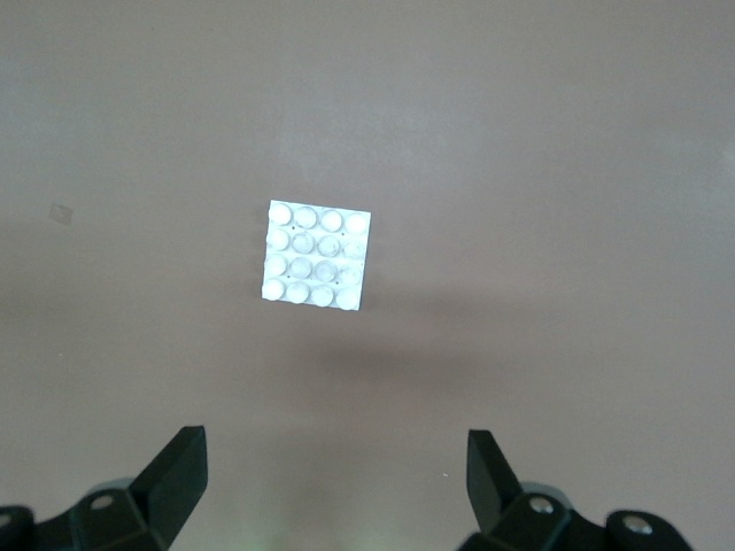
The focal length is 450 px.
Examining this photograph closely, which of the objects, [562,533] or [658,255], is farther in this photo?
[658,255]

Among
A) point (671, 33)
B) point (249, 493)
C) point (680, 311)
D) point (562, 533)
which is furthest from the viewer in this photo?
point (249, 493)

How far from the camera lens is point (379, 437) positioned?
61.1 cm

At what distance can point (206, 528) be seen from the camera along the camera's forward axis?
0.642 metres

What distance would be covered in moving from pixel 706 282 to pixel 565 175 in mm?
232

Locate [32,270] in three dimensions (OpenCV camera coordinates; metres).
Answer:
(-0.452, -0.009, 0.589)

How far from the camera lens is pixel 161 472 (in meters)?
0.126

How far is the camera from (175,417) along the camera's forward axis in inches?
24.26

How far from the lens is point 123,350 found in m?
0.603

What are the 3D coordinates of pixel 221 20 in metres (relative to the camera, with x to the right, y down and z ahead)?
(-0.180, -0.311, 0.532)

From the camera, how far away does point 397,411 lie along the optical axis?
23.78 inches

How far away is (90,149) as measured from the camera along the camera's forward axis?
1.843 feet

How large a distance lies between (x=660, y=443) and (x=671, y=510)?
0.335 ft

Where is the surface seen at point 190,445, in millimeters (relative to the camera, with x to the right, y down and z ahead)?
(-56, 53, 138)

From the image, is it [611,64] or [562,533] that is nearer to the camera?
[562,533]

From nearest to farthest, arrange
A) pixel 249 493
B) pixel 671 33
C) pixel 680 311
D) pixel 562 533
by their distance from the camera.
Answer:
pixel 562 533 < pixel 671 33 < pixel 680 311 < pixel 249 493

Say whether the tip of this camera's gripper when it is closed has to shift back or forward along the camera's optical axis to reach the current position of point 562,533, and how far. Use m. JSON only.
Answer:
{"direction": "back", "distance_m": 0.065}

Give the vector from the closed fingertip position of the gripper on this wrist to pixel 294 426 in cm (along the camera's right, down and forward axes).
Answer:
(-9.4, 14.6, 44.9)

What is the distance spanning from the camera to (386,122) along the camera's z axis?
21.44 inches

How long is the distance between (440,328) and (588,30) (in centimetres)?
40.1

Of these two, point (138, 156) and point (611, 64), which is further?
point (138, 156)

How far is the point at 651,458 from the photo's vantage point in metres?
0.603

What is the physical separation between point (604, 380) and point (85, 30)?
0.794 meters

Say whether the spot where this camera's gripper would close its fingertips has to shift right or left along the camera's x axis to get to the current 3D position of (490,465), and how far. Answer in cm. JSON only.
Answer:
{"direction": "right", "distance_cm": 4.5}

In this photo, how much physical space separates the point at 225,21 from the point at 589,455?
2.406 ft

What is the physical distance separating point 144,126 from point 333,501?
22.18 inches

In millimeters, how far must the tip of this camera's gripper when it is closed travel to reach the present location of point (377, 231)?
421
